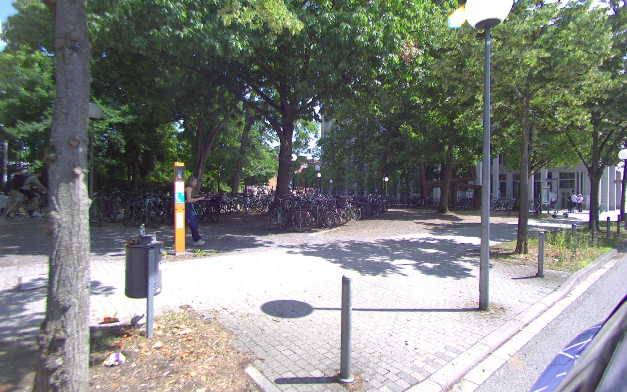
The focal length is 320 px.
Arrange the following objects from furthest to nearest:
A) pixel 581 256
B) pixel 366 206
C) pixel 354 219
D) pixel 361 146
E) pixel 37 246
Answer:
pixel 361 146
pixel 366 206
pixel 354 219
pixel 581 256
pixel 37 246

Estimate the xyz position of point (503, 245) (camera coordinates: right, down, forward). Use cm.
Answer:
(524, 139, 876)

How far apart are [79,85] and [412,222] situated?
45.9ft

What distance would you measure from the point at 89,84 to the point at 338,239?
7.43 m

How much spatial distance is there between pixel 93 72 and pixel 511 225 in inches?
651

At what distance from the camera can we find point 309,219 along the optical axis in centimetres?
1160

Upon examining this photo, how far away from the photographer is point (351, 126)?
111 ft

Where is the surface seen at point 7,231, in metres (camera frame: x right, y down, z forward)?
(-8.43, 1.04, 9.05)

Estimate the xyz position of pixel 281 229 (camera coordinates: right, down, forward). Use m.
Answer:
(-0.94, 1.21, 11.00)

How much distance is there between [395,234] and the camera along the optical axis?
10643 millimetres

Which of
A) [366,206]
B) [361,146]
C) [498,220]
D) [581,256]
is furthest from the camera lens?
[361,146]

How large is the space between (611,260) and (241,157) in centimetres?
2497

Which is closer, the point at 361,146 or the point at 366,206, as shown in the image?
the point at 366,206

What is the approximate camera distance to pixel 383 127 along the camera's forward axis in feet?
126

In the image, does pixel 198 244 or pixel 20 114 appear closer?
pixel 198 244

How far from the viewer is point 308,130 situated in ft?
106

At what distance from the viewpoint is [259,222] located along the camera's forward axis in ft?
43.1

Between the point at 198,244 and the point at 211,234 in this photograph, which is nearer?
the point at 198,244

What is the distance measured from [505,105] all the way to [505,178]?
51299mm

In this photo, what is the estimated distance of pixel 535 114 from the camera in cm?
825

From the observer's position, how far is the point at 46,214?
553 inches

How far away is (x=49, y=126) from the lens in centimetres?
1675

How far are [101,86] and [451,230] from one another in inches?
480
